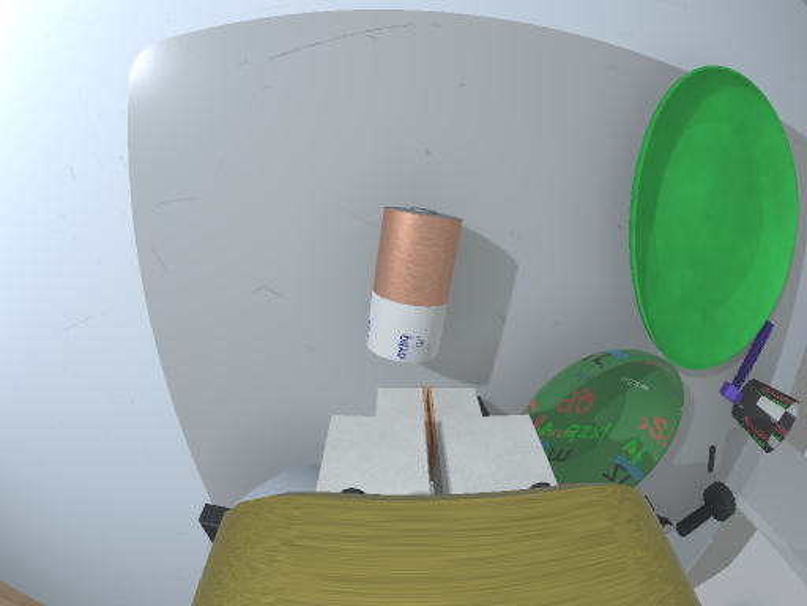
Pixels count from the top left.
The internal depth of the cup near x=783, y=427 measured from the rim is 5.2 centimetres.
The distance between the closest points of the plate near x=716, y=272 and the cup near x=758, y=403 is 7.9 centimetres.
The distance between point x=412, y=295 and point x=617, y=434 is 18.4 centimetres.
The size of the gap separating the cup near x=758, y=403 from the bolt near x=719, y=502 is 7.8 centimetres.
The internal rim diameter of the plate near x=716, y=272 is 19.7 centimetres.
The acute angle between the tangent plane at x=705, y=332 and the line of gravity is 71 deg.
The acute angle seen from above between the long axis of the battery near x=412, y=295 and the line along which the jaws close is 83 deg.
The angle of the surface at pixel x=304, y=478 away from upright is 26 deg.
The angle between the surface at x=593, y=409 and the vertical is 90 deg.
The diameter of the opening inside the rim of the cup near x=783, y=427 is 5.3 centimetres.
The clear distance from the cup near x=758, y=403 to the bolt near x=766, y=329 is 2.4 centimetres.
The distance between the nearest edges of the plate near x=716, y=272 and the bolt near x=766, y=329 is 2.5 centimetres.
